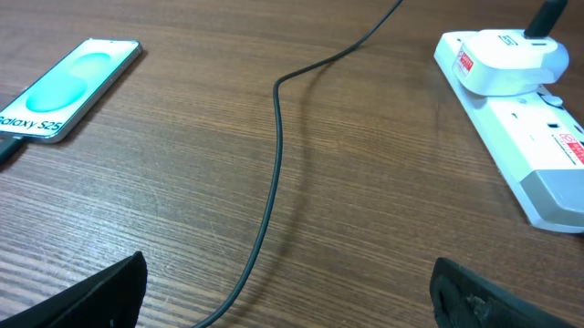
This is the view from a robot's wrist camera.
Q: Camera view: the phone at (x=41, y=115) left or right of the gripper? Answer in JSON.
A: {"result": "left"}
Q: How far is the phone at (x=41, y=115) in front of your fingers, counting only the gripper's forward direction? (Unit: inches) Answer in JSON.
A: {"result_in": 6.4}
